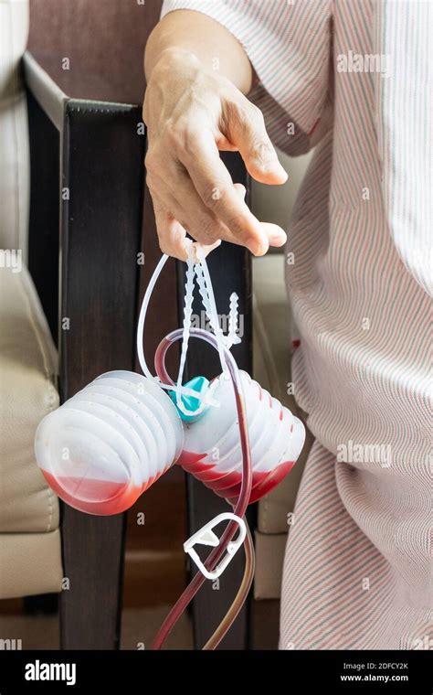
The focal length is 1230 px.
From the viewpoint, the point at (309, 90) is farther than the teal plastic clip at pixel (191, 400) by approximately 49 centimeters.
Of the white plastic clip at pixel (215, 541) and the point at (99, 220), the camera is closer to the white plastic clip at pixel (215, 541).
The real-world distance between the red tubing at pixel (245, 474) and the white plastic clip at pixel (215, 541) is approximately 6 centimeters.
